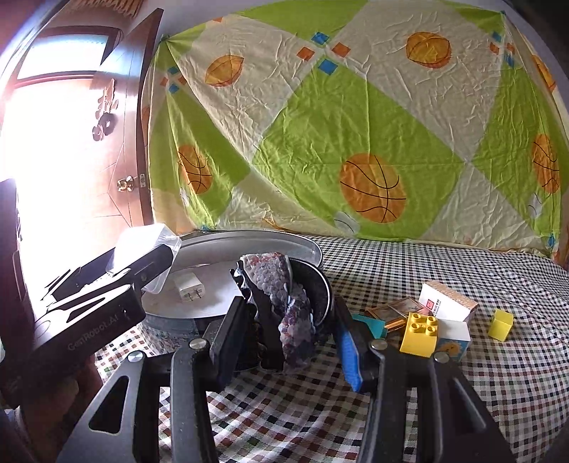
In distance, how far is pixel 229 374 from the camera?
0.241ft

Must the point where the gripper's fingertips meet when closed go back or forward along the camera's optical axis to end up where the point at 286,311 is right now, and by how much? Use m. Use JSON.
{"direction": "back", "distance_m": 0.027}

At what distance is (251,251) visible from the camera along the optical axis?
15.96 inches

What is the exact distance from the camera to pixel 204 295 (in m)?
0.299

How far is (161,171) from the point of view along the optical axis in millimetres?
660

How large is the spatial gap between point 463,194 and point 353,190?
274 mm

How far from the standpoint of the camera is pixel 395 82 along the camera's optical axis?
34.7 cm

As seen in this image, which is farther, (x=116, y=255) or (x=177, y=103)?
(x=177, y=103)

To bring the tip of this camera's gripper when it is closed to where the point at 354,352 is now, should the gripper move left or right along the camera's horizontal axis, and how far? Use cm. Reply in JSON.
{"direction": "right", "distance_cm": 2.5}

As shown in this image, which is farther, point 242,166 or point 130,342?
point 242,166

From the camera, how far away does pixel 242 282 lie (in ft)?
0.399

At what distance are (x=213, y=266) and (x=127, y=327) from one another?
31.0 cm

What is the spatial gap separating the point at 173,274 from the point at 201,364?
324 mm

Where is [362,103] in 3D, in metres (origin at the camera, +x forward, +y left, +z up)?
(0.396, -0.170, 0.320)

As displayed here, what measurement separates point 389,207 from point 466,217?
206 mm

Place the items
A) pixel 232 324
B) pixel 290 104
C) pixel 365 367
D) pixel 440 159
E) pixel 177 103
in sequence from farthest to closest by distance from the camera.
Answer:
pixel 177 103
pixel 290 104
pixel 440 159
pixel 232 324
pixel 365 367

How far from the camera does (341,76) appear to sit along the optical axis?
38.8 centimetres

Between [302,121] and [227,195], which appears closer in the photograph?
[302,121]

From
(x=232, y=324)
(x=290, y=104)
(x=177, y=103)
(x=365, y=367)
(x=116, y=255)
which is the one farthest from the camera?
(x=177, y=103)

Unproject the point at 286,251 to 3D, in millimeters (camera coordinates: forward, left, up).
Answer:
(372, 2, -10)

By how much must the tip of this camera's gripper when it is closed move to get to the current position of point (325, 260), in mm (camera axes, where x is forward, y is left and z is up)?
(298, -74, 7)

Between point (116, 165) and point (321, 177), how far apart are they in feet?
2.989

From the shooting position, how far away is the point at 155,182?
663 mm

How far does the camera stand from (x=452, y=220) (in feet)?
1.334

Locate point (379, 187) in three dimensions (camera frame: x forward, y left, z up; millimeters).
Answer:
(451, -209, 130)

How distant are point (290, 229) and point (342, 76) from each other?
428mm

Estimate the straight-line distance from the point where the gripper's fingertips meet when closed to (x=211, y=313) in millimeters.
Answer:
169
